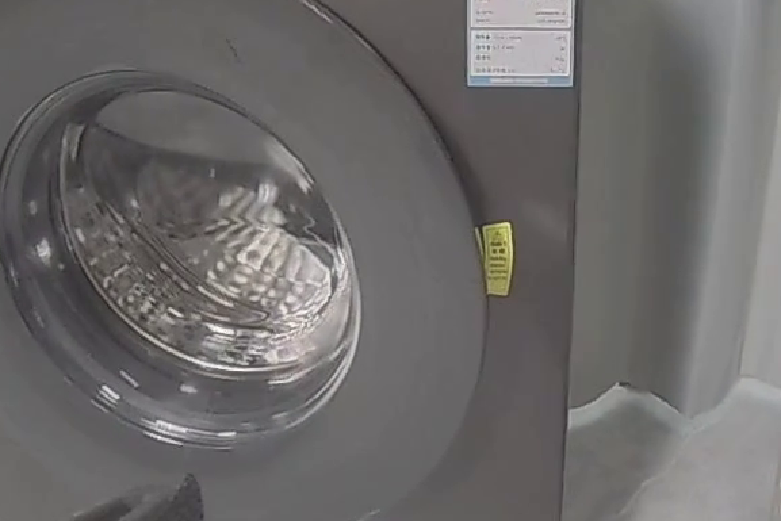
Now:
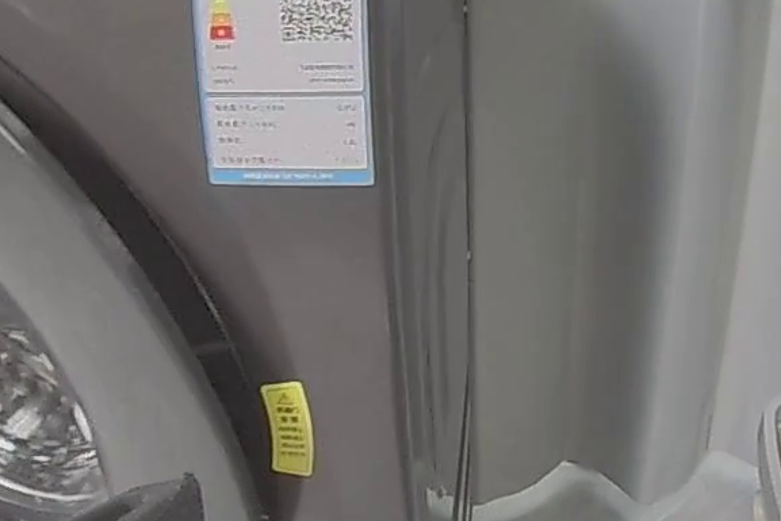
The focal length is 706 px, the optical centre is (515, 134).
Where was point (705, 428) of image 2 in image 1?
[738, 351]
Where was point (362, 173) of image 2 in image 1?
[566, 80]
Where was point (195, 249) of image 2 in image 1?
[449, 131]
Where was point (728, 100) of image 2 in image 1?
[760, 68]
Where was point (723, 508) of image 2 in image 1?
[754, 419]
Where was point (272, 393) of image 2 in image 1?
[488, 231]
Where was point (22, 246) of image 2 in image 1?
[346, 123]
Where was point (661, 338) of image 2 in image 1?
[705, 265]
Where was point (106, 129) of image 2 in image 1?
[395, 51]
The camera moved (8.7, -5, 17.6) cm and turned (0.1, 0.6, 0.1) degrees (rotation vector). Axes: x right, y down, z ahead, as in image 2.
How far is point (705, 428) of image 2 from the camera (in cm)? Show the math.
Same point in image 1: (738, 351)
Lens distortion: too large to triangulate
Depth by eye: about 88.4 cm
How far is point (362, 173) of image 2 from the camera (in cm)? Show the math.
Same point in image 1: (566, 80)
Lens distortion: small
With the camera's turn undone = (566, 80) rotated by (-0.1, -0.6, -0.1) degrees = (558, 81)
Parallax in x = 558 - 362 = 196 px
Pixels from centre = 558 - 515 = 43 px
Depth = (focal length * move right - pixels from centre * move ahead) / parallax = (706 * 8.7 - 43 * 17.6) / 196 = (6142.2 - 756.8) / 196 = 5385.4 / 196 = 27.5 cm
